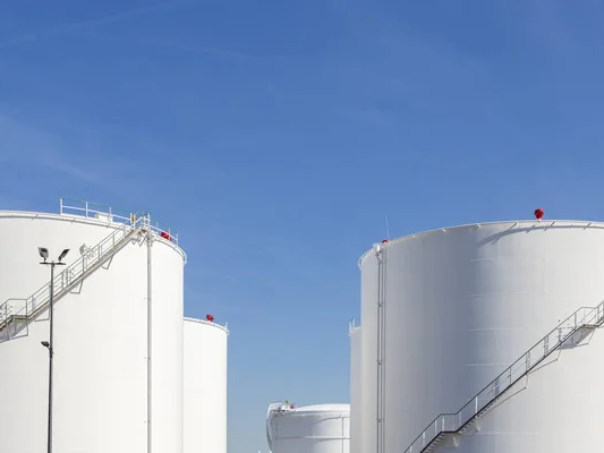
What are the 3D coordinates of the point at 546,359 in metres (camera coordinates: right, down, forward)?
(9.06, 4.93, 39.66)

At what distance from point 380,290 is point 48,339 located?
14901 mm

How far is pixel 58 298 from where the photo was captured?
37.5 meters

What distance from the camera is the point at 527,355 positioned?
131ft

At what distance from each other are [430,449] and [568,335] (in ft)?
22.4

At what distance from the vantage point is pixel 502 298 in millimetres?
40435

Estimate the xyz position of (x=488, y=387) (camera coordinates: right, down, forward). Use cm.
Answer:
(699, 604, 4006)

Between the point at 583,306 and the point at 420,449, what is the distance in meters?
8.33

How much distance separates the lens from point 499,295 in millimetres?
40497

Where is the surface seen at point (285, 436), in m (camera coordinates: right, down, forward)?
(-1.06, 13.13, 66.87)

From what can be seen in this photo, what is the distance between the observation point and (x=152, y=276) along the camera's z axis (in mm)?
41572

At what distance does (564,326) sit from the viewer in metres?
39.8

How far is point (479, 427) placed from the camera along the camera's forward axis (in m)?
40.0

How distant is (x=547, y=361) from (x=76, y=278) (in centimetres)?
1748

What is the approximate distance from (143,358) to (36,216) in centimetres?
686

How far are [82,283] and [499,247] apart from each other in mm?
15633

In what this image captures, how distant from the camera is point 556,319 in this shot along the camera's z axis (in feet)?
131

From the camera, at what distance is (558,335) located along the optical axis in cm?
3975
